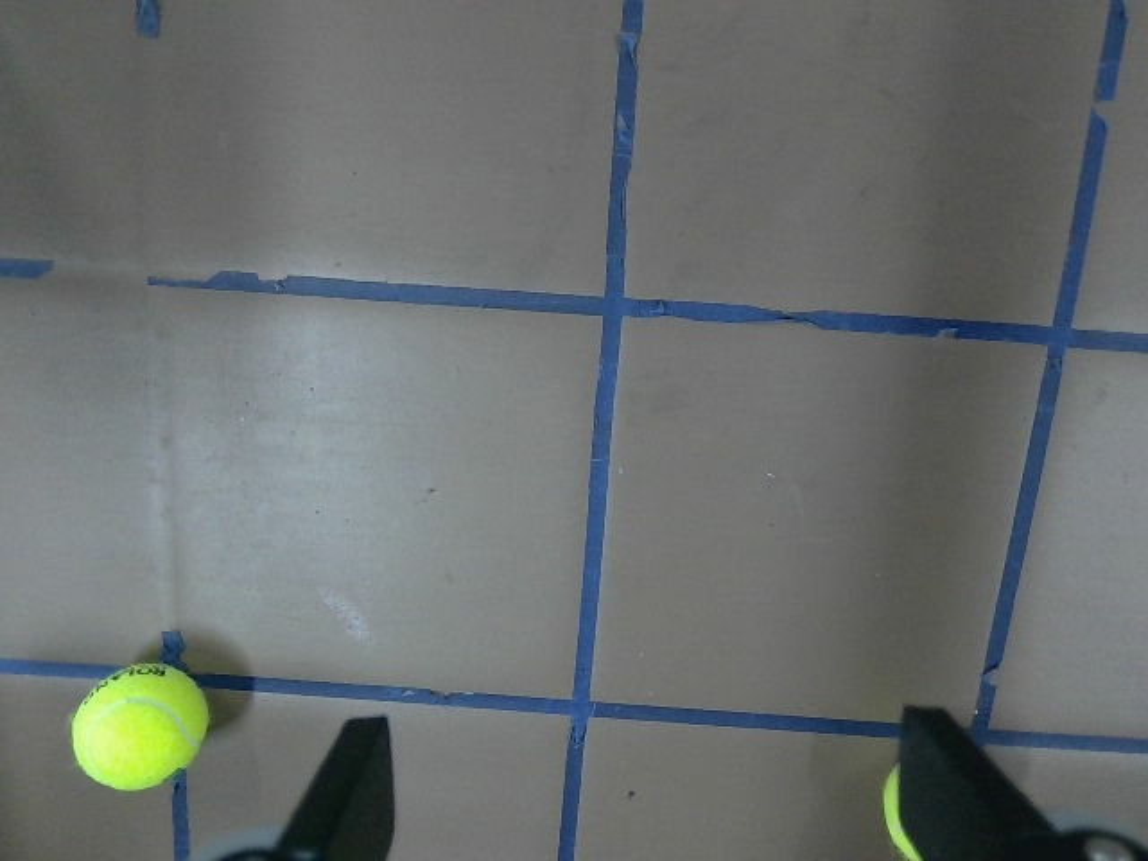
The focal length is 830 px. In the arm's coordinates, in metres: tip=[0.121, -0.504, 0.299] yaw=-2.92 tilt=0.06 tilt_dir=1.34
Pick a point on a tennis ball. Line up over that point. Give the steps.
Tennis ball: pixel (140, 721)
Spot straight below the gripper: (614, 444)
Offset right in the picture ≈ -0.257 m
Offset up in the picture ≈ -0.139 m
Picture right, in the arm's axes = (cos(yaw), sin(yaw)) = (cos(-2.92), sin(-2.92)) = (-0.976, -0.220)
Picture up, in the arm's axes = (-sin(yaw), cos(yaw)) = (0.220, -0.976)
Move = offset right · picture right + offset up · picture up = -0.257 · (-0.976, -0.220) + (-0.139) · (0.220, -0.976) = (0.220, 0.192) m
Goal = tip + move = (0.121, -0.504) + (0.220, 0.192) = (0.341, -0.312) m
Distance to move = √(0.220² + 0.192²) = 0.292 m
Lined up before the move (within 0.02 m)? 0.292 ≥ 0.02, so no
